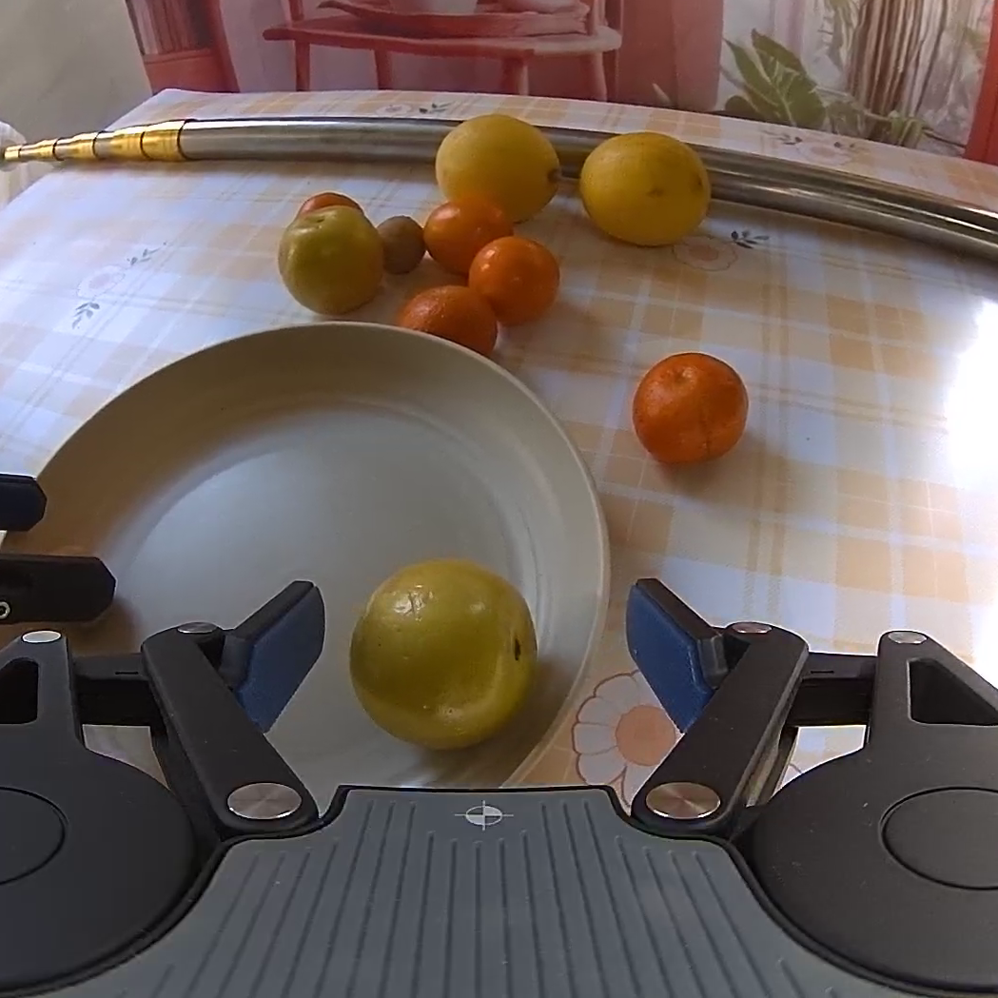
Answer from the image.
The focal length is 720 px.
(1) Grasp planning: width of the yellow-green fruit, in inches? Just the number.
Solution: 1.7
(2) At what distance from the camera does the yellow-green fruit appear, in inches? Just the number.
Solution: 5.9
